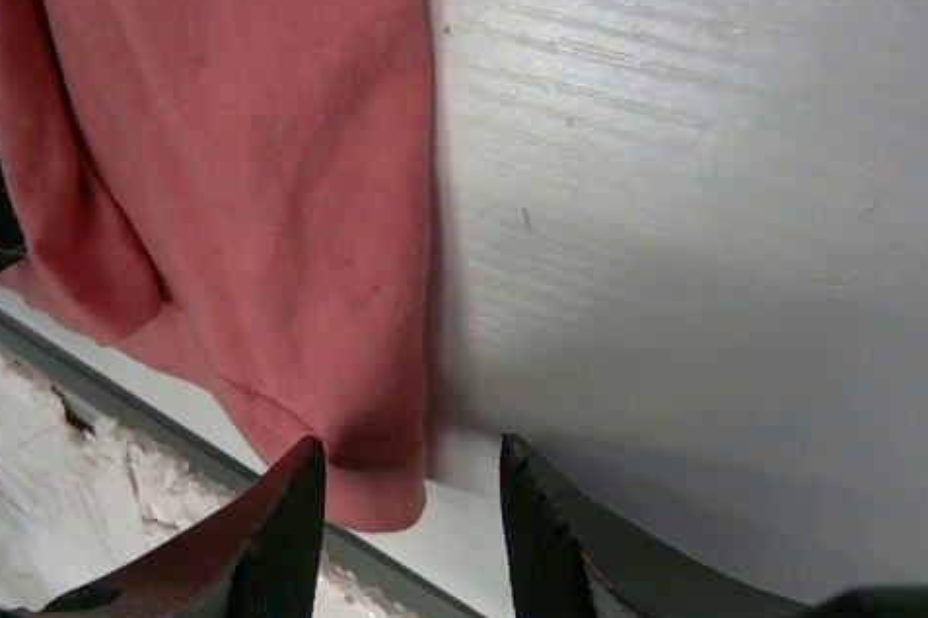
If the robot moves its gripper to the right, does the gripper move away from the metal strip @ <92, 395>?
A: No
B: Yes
B
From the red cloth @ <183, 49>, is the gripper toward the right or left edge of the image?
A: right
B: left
A
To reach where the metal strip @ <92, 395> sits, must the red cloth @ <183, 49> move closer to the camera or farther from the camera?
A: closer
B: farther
B
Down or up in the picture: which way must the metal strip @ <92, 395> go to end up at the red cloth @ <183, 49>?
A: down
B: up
B
